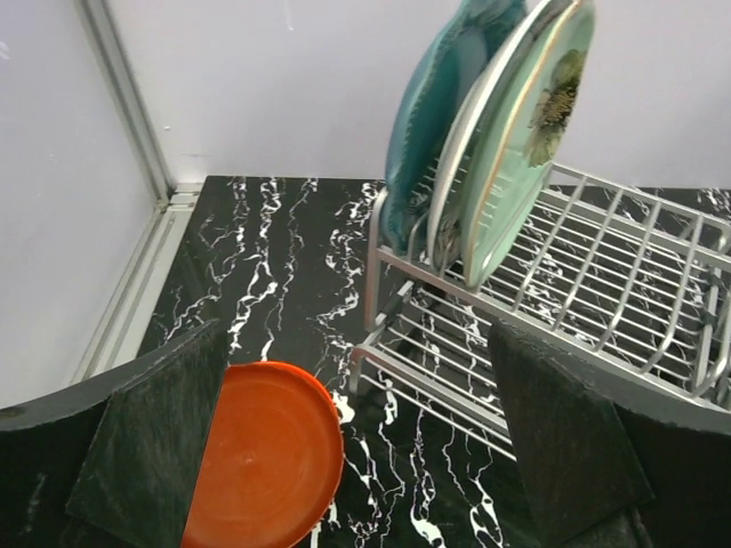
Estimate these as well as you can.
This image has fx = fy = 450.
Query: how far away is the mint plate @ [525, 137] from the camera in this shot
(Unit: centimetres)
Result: approx. 33.4 cm
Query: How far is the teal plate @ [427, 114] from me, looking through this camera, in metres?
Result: approx. 0.268 m
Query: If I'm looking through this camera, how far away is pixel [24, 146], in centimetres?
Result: approx. 44.3 cm
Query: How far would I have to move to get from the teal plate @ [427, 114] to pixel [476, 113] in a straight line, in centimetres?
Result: approx. 4.2 cm
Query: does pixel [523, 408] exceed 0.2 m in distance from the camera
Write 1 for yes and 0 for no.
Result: 0
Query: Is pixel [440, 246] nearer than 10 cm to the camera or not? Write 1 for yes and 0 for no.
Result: 0
